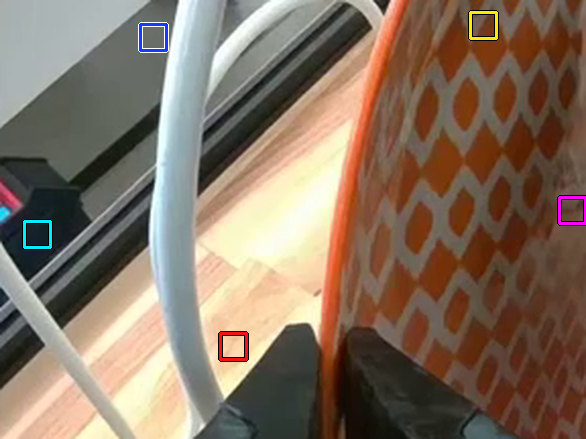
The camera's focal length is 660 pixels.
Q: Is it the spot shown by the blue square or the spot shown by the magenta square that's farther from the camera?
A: The spot shown by the blue square.
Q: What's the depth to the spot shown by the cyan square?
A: Roughly 43.2 in.
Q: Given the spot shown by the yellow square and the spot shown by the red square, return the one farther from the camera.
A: The spot shown by the red square.
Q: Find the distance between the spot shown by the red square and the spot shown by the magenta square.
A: Roughly 7.0 in.
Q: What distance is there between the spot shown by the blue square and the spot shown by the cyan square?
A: Roughly 40.9 in.
